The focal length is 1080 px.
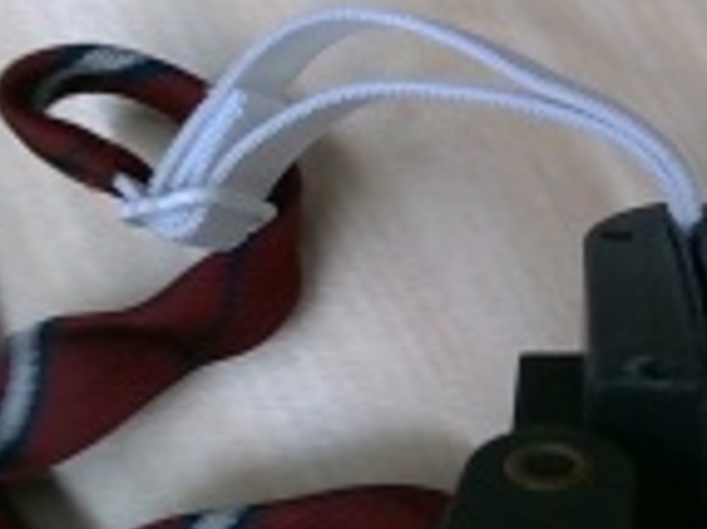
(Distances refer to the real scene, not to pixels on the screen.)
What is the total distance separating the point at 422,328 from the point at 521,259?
0.048 feet

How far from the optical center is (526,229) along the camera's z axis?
0.420ft

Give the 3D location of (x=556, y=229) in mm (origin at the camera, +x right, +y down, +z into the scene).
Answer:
(24, -4, 127)

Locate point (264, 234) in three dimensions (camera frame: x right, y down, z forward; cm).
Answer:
(-1.0, -0.4, 13.1)

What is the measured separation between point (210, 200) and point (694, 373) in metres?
0.065

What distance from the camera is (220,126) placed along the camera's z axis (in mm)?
125

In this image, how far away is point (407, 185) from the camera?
0.131m

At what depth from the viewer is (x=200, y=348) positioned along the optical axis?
13.3 centimetres

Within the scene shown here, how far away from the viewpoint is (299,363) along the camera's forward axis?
0.445 ft

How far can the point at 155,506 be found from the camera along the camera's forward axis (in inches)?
5.55

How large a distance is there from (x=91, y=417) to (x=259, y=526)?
30 mm

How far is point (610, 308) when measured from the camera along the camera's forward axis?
8.3 cm

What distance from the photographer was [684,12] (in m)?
0.122

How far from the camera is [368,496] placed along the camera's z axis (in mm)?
116

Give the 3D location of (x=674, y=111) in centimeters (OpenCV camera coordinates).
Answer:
(3.8, -1.8, 12.3)

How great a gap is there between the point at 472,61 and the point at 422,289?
2.8 centimetres

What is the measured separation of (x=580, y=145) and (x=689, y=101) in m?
0.014

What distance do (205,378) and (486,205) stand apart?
0.040 meters
